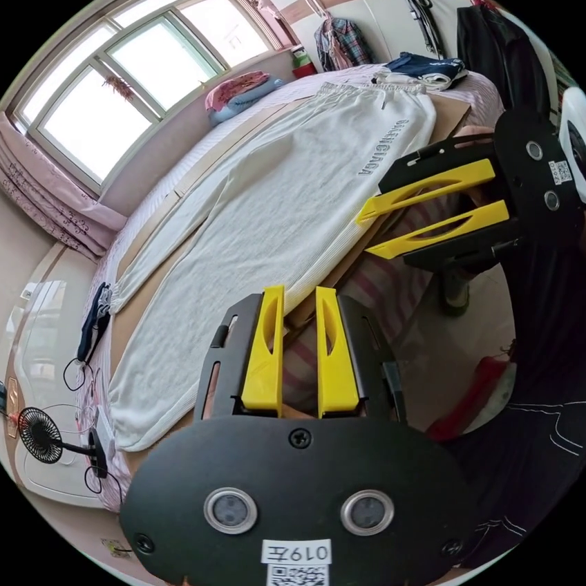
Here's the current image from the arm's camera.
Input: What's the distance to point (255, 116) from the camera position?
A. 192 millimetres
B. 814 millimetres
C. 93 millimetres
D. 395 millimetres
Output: B.
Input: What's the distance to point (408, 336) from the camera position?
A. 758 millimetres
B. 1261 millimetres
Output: A.
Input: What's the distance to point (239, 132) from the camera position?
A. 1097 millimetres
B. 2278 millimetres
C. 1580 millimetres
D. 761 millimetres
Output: D.
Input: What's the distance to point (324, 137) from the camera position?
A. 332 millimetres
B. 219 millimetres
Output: A.
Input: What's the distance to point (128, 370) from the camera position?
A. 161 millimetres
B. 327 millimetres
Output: B.
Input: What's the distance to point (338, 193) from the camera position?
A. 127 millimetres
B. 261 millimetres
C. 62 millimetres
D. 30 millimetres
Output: B.
